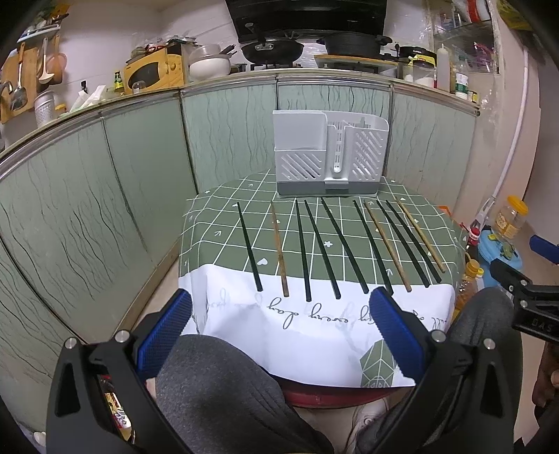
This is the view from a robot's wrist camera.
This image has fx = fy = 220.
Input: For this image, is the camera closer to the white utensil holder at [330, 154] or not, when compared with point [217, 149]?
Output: Yep
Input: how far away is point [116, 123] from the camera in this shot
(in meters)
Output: 0.488 m
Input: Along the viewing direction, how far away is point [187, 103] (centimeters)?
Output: 78.8 cm
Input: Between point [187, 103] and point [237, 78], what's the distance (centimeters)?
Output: 26.5 cm
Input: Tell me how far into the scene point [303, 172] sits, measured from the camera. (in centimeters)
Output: 43.6 cm
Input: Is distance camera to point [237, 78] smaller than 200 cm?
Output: Yep
